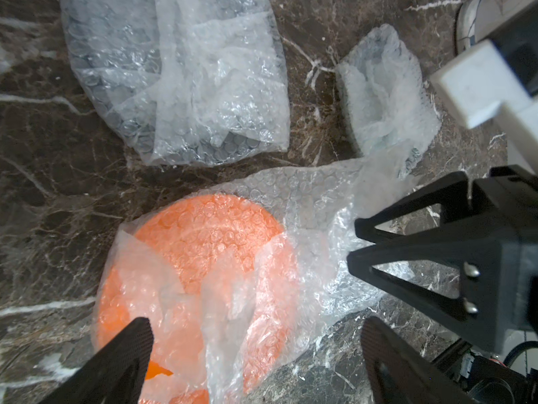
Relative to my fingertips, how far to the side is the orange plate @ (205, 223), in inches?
1.3 inches left
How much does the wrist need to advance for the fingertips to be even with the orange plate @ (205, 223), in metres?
approx. 0.069 metres
